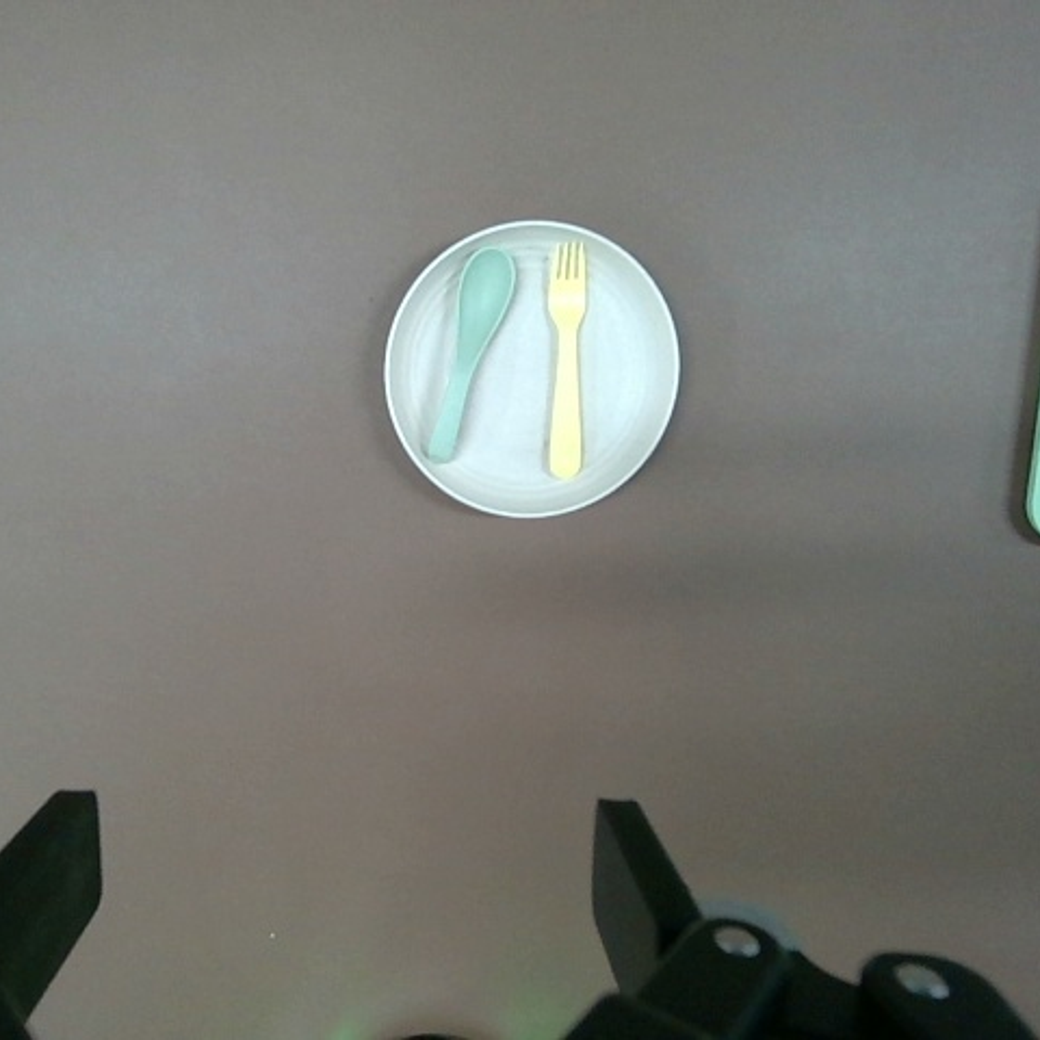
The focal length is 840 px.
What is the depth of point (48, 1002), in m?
0.711
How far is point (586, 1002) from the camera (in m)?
0.694
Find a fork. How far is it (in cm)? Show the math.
Location: (570, 258)
Opposite edges: (567, 243), (567, 477)
Size in the image = 477 - 243 = 234 px
Real size ~ 16.1 cm
Depth = focal length * real size / size in the image = 840 * 16.1 / 234 = 57.8 cm
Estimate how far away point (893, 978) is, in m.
0.100
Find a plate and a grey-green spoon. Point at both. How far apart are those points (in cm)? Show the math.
Plate: at (497, 475), depth ~ 60.7 cm
Grey-green spoon: at (488, 276), depth ~ 57.0 cm
Difference across the image ~ 13.4 cm
Depth difference = 60.7 - 57.0 = 3.7 cm
Straight-line distance = sqrt(difference across the image**2 + depth difference**2) = sqrt(13.4**2 + 3.7**2) = 13.9 cm
